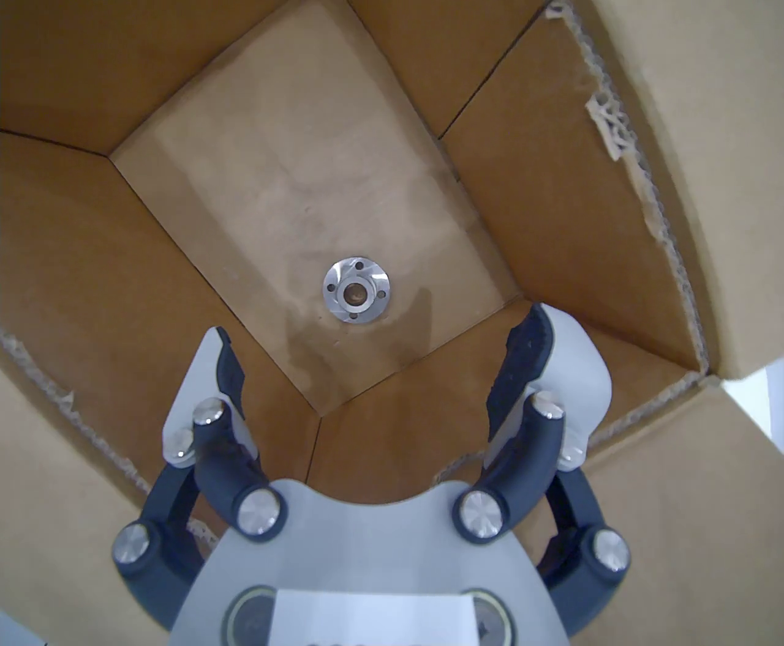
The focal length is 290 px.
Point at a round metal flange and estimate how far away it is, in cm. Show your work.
Pixel: (355, 288)
Opposite edges: (323, 290), (389, 290)
Size in the image = 389 − 323 = 66 px
True size ≈ 5.4 cm
Depth = focal length × true size / size in the image = 290 × 5.4 / 66 = 23.7 cm
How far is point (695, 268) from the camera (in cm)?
9.4
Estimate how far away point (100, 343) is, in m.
0.14
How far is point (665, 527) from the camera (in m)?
0.10
